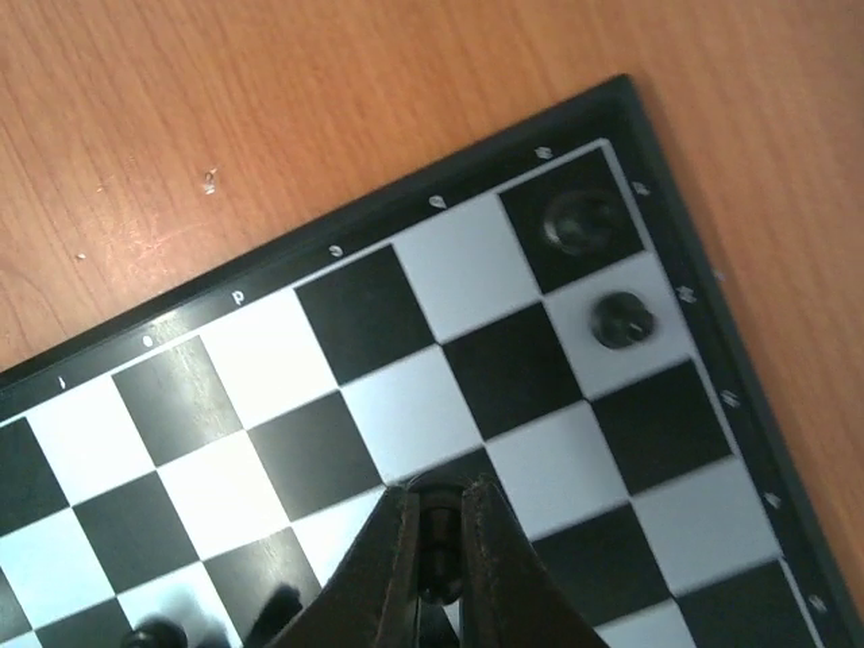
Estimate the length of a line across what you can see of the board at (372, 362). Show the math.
Real size ≈ 21.2 cm
Edges: (26, 362), (747, 362)
Size in the image = 747 - 26 = 721 px
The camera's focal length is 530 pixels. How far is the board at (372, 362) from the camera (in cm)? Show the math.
Depth = focal length · real size / size in the image = 530 · 21.2 / 721 = 15.6 cm
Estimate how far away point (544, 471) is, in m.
0.151
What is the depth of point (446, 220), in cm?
14.6
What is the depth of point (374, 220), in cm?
14.8
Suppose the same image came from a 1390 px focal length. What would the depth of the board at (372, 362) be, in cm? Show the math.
Depth = focal length · real size / size in the image = 1390 · 21.2 / 721 = 40.9 cm
